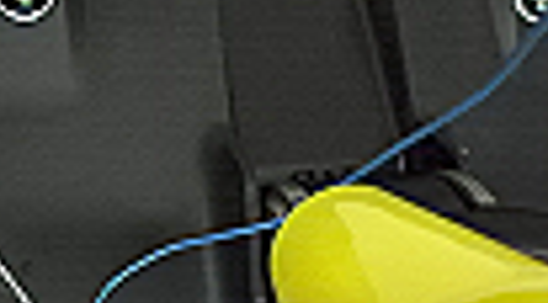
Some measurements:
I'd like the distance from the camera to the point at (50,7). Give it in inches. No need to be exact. about 16 in
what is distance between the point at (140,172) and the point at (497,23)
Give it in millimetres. about 429 mm
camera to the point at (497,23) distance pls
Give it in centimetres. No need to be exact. about 57 cm
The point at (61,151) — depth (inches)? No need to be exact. about 15 in
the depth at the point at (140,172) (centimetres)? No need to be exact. about 40 cm
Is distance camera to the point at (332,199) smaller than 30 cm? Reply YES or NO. YES
